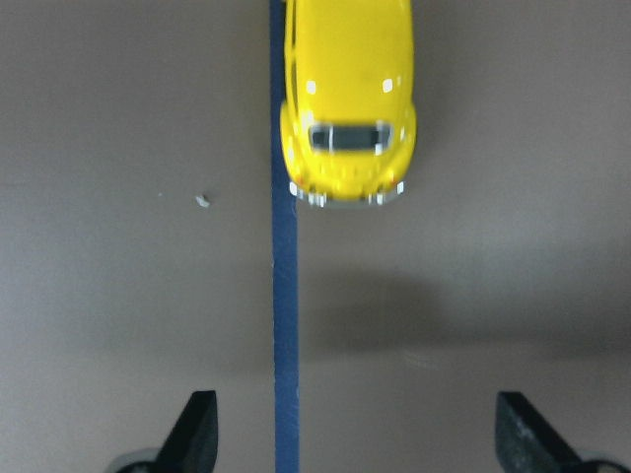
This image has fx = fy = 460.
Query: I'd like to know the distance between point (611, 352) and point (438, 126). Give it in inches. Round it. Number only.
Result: 5
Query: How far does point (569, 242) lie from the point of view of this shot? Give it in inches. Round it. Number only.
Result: 7
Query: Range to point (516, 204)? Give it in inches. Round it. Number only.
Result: 7
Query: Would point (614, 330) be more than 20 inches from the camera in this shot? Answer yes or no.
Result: no
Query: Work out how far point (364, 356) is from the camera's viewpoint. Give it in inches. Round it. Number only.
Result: 7
